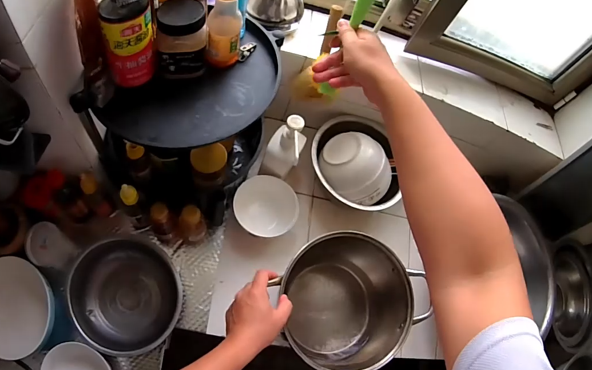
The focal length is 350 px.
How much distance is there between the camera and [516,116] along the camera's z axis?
2.523 ft

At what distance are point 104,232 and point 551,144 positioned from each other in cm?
113.4

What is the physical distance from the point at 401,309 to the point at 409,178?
34.9 cm

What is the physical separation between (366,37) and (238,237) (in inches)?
17.88

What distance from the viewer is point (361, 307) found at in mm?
701

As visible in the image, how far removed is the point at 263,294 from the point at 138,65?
0.372m

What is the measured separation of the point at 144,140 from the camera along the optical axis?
1.410 ft

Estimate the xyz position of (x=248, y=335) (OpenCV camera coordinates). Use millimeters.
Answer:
(-65, 208, 455)

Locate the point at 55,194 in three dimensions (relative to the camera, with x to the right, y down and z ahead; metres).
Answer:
(-0.443, 0.004, 0.543)

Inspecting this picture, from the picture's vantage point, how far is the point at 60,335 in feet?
1.703

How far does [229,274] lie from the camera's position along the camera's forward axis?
0.662 m

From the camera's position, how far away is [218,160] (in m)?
0.601

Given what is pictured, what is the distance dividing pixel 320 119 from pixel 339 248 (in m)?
0.274

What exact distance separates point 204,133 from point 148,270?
33.2cm

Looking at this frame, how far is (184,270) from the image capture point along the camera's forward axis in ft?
2.145

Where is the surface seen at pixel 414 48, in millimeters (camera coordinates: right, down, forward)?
(254, -297, 688)

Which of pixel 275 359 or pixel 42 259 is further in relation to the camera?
pixel 275 359

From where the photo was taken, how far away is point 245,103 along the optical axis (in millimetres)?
484

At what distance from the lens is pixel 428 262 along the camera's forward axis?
0.329m
